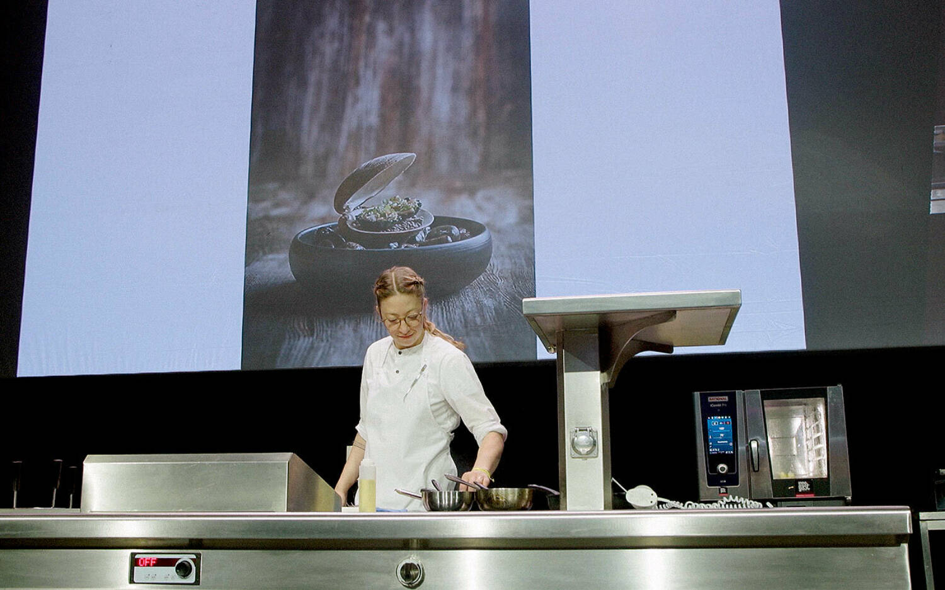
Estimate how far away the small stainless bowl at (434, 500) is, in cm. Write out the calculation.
Edge pixels: (395, 492), (474, 496)
Actual size ≈ 12.8 cm
Size in pixels = sqrt((474 - 395)^2 + (496 - 492)^2) = 79 px
Focal length ≈ 920 px
Depth = focal length * actual size / size in pixels = 920 * 12.8 / 79 = 149.1 cm
